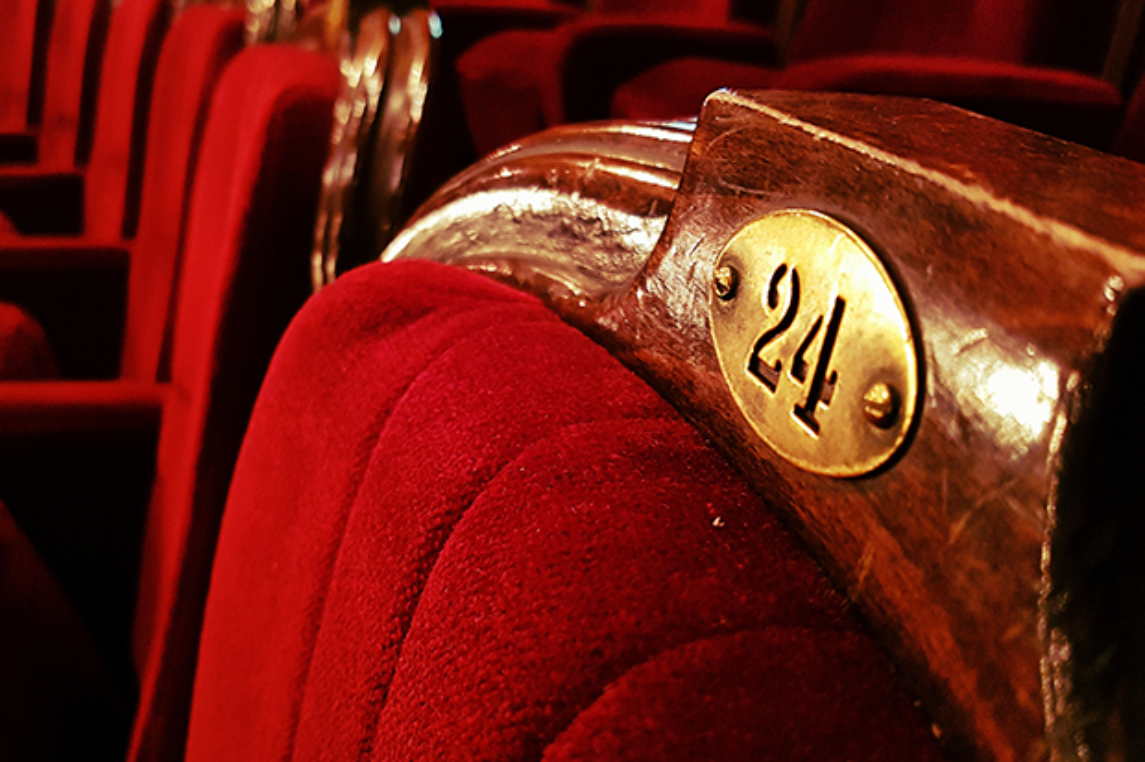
What is the distance between the camera and the brass number plate? Answer: Approximately 18.1 cm
